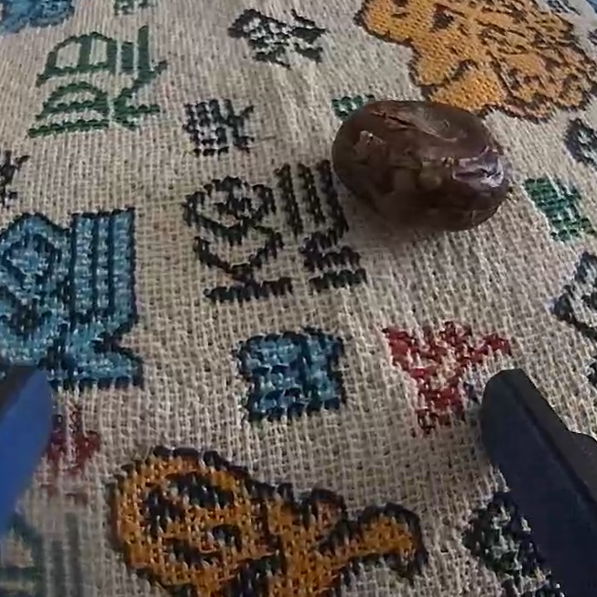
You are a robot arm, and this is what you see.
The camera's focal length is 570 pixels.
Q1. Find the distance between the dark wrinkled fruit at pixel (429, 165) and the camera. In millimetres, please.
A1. 120 mm

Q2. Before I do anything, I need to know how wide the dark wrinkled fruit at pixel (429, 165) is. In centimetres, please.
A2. 4.4 cm

